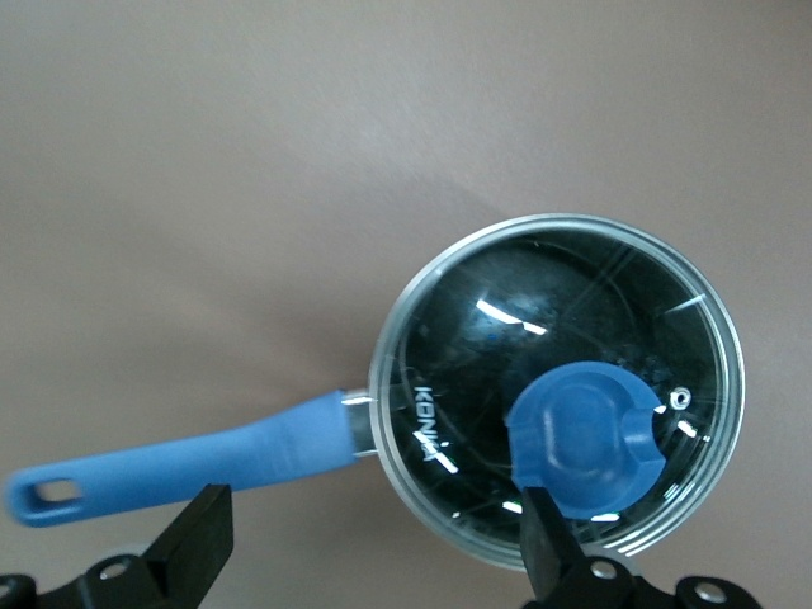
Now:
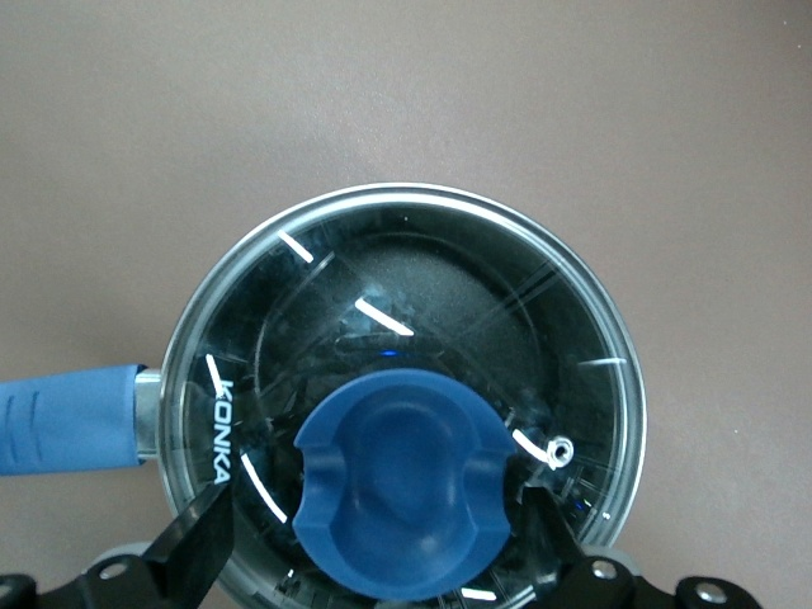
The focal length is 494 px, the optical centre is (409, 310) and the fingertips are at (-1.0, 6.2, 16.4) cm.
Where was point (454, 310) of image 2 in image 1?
[559, 297]
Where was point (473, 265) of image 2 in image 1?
[565, 257]
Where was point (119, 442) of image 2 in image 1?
[343, 448]
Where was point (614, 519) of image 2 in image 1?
[727, 442]
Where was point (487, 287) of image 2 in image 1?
[579, 272]
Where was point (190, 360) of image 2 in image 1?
[389, 379]
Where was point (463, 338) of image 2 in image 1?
[579, 320]
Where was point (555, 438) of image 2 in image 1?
[675, 389]
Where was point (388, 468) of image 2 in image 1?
[568, 431]
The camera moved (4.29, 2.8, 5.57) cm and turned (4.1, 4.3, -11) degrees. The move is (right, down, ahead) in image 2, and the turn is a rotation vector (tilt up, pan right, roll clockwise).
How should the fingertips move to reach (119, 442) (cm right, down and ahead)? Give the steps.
In image 1: (343, 448)
Lens distortion: small
Corrected for the turn = (343, 448) rotated by (-4.1, -4.3, 11) degrees = (273, 470)
Disparity in x = 273 - 119 = 154 px
Pixels from centre = 273 - 409 = -136 px
Depth = (focal length * move right - pixels from centre * move ahead) / disparity = (494 * 4.29 - (-136) * 5.57) / 154 = (2119.26 - (-757.52)) / 154 = 2876.78 / 154 = 18.7 cm
Right of the camera: about -11.1 cm
Down from the camera: about 5.1 cm
Offset = (right, down, depth) - fingertips = (-11.1, 5.1, 18.7) - (-1.0, 6.2, 16.4) = (-10.1, -1.1, 2.3) cm
Would the fingertips close on that exact spot? no
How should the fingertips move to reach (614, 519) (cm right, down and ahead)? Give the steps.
In image 1: (727, 442)
Lens distortion: small, but there's too little parallax to triangulate reliably
Depth by eye: about 18.6 cm
Right of the camera: about 7.8 cm
Down from the camera: about 8.0 cm
Offset = (right, down, depth) - fingertips = (7.8, 8.0, 18.6) - (-1.0, 6.2, 16.4) = (8.8, 1.8, 2.2) cm
Would the fingertips close on that exact spot? no
